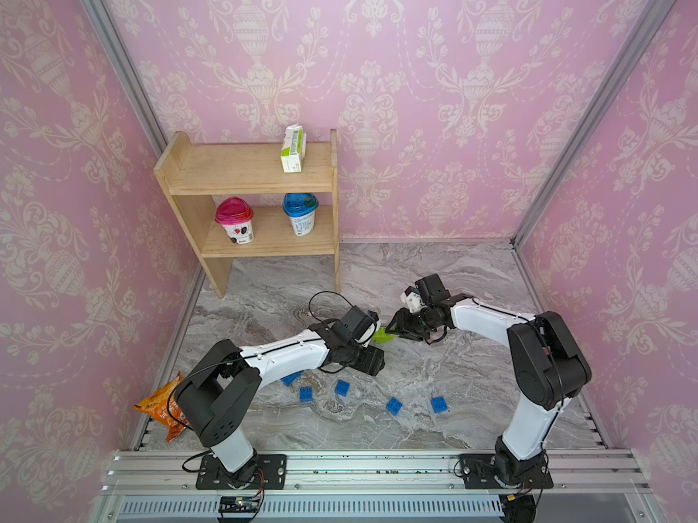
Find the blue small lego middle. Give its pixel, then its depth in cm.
(342, 388), 86.3 cm
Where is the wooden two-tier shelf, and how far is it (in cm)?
(183, 164), 80.1 cm
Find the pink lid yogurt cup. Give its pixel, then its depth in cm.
(235, 213), 84.7 cm
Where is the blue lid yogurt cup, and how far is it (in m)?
(302, 207), 0.878 m
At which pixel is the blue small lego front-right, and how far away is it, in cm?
(439, 405), 83.5 cm
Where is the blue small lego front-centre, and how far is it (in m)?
(394, 405), 0.834 m
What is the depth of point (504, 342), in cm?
57.2
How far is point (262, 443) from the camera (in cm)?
79.9
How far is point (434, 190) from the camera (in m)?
1.086
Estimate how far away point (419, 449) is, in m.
0.783
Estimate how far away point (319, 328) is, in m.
0.658
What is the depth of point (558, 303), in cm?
104.7
